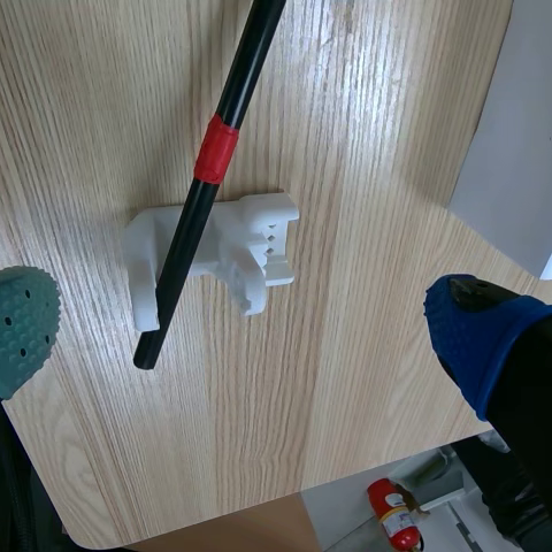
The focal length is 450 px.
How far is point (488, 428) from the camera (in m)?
0.501
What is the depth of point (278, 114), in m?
0.212
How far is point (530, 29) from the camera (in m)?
0.210
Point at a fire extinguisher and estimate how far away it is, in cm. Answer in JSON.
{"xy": [389, 506], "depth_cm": 231.5}
